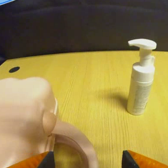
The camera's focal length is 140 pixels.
point (28, 160) depth:
11.0 cm
distant one of point (68, 91), point (0, 71):
point (0, 71)
point (80, 125) depth (from camera):
30.5 cm
